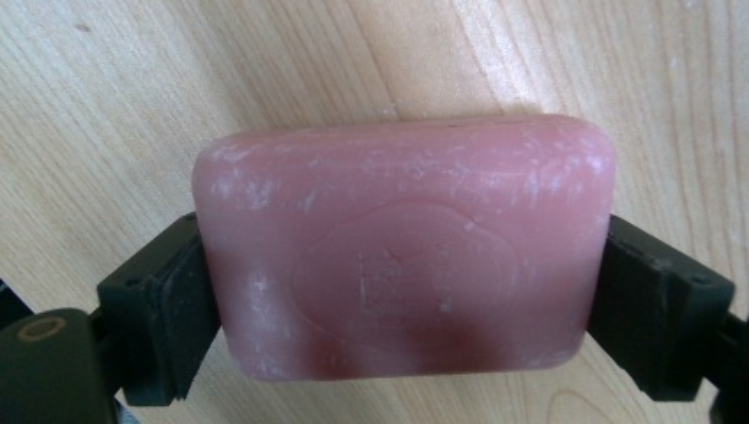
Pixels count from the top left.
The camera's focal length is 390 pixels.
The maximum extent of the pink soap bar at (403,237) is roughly 0.071 metres.
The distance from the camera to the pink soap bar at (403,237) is 0.064 metres.
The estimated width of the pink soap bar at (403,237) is 0.047 metres.
